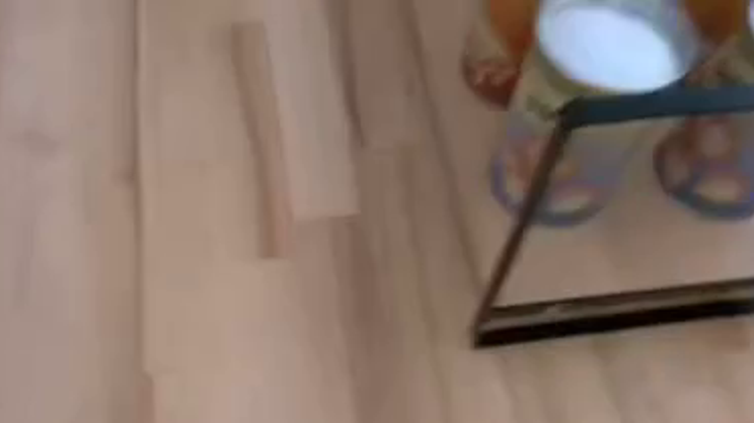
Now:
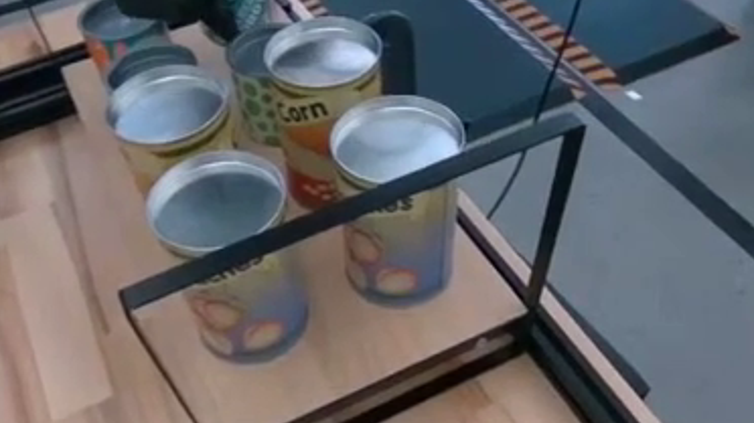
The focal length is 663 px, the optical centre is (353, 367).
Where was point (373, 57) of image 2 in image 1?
out of view
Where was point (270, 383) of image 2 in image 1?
[552, 253]
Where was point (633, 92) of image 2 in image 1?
out of view
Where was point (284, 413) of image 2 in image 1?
[565, 289]
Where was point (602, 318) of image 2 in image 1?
hidden
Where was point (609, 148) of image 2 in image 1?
out of view
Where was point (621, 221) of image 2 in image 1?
out of view
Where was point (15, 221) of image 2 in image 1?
out of view
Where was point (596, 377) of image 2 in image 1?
out of view
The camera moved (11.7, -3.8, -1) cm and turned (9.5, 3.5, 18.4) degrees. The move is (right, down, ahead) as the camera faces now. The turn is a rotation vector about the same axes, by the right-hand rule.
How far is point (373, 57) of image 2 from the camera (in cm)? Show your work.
In image 1: out of view, so can't triangulate
Depth: about 37.2 cm
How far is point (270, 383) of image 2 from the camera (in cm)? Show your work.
In image 1: (552, 253)
Lens distortion: small
Without the rotation = (552, 253) rotated by (-9.5, -3.5, -18.4) degrees = (478, 315)
Disparity in x = 478 - 270 = 208 px
Pixels from centre = 478 - 353 = 125 px
Depth = (focal length * move right - pixels from centre * move ahead) / disparity = (663 * 11.7 - 125 * (-1)) / 208 = (7757.1 - (-125)) / 208 = 7882.1 / 208 = 37.9 cm
